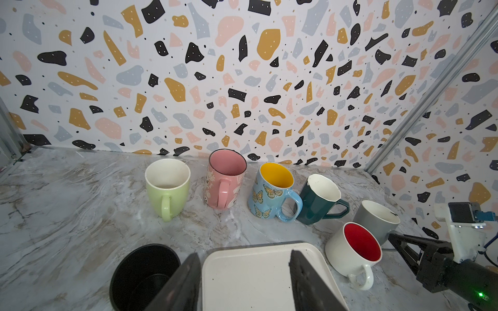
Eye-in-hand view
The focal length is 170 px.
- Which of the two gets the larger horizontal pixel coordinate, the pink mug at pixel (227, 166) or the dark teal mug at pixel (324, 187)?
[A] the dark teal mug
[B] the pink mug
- [A] the dark teal mug
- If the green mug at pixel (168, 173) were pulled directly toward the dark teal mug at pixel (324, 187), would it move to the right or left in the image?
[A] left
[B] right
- [B] right
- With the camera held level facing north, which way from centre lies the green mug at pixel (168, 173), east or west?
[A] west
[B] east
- [A] west
